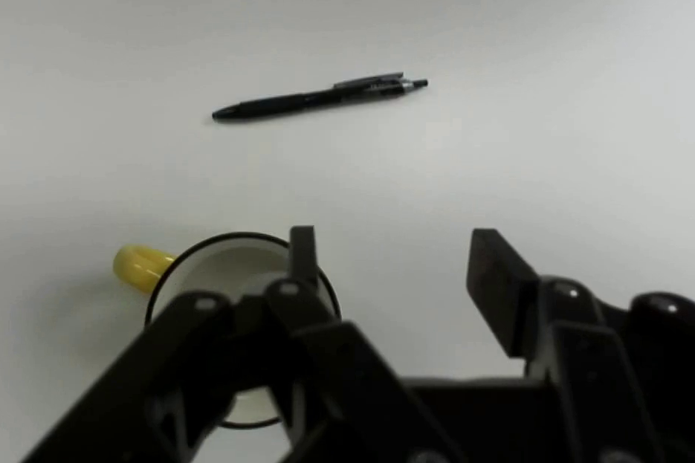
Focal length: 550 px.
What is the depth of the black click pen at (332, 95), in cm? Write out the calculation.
True size ≈ 14.0 cm
Edge pixels: (212, 115), (426, 80)
Apparent size = √((426 − 212)² + (115 − 80)²) = 217 px
Depth = focal length × true size / apparent size = 550 × 14.0 / 217 = 35.5 cm
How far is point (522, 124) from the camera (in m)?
0.357
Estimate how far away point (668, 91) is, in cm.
36.1
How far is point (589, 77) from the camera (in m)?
0.359
